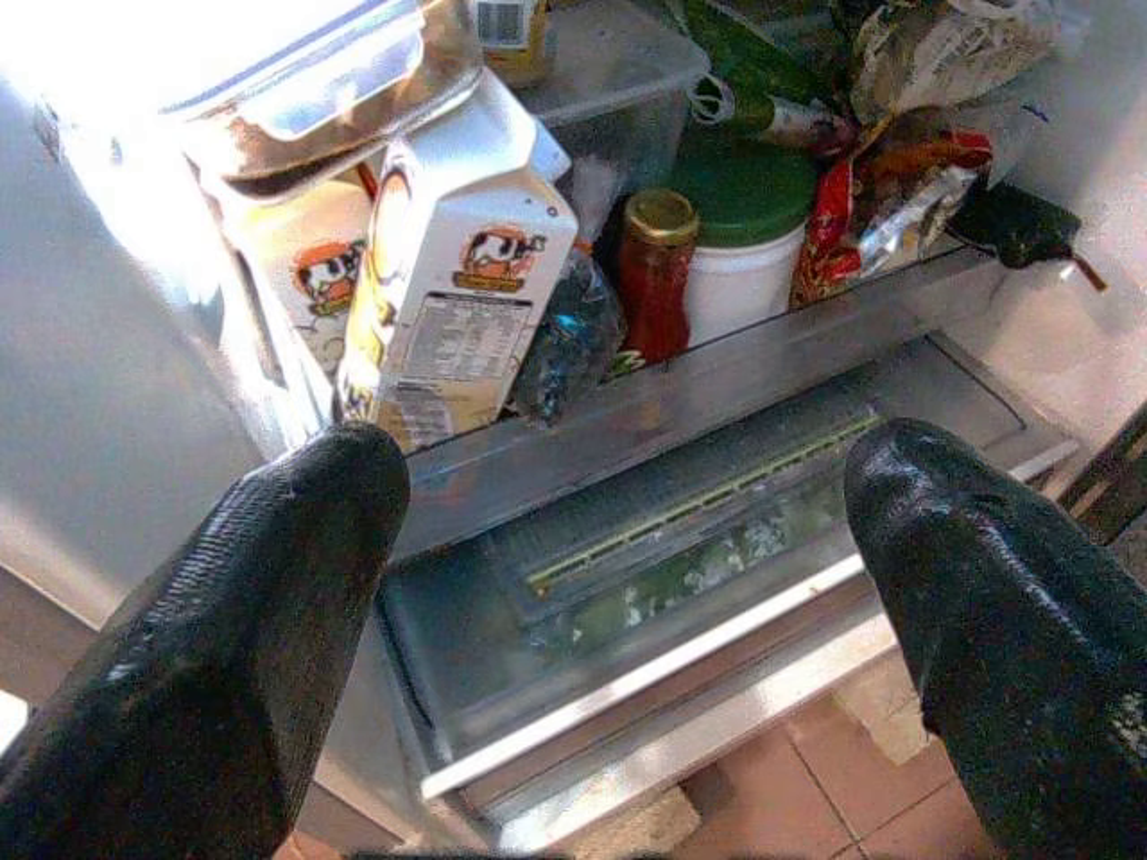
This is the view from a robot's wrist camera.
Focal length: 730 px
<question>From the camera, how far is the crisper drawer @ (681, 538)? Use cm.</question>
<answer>47.8</answer>
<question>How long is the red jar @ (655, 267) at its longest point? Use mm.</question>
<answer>97</answer>
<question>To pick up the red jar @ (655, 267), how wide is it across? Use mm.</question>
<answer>36</answer>
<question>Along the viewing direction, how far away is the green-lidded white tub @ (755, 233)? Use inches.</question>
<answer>15.7</answer>
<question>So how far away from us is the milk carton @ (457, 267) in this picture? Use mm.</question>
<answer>307</answer>
